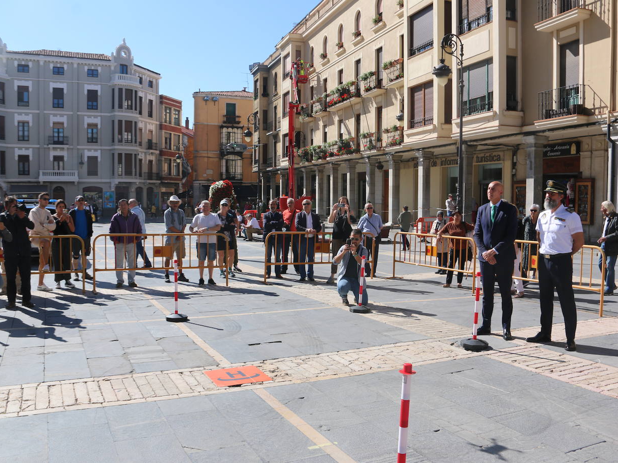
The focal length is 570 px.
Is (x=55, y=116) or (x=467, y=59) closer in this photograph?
(x=467, y=59)

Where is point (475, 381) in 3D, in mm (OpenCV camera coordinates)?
(1708, 1544, 5906)

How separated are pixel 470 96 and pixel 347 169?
14804 mm

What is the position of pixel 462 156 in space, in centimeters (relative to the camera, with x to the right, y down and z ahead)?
(585, -285, 2195)

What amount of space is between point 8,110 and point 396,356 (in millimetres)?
61487

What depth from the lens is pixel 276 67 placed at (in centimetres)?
5195

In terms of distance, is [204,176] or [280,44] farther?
[204,176]

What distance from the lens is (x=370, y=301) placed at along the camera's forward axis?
10.6 meters

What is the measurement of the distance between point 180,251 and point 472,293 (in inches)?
247

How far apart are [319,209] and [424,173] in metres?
16.8

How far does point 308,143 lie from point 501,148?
21.0 m

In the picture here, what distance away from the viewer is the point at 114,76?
60521 millimetres

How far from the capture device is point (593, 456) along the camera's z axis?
422 cm

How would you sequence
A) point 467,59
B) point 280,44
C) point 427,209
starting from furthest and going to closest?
point 280,44 > point 427,209 > point 467,59

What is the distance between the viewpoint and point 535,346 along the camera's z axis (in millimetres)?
7351

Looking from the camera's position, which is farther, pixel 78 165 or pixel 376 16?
pixel 78 165

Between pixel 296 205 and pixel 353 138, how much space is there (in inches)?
341

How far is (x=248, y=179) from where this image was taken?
7114 cm

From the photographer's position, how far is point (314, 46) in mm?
42128

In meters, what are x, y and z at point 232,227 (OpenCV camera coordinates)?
(-1.84, -0.10, 13.79)

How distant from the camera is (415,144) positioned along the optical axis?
90.4ft

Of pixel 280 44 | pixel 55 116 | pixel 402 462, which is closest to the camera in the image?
pixel 402 462

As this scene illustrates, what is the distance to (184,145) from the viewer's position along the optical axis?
240ft
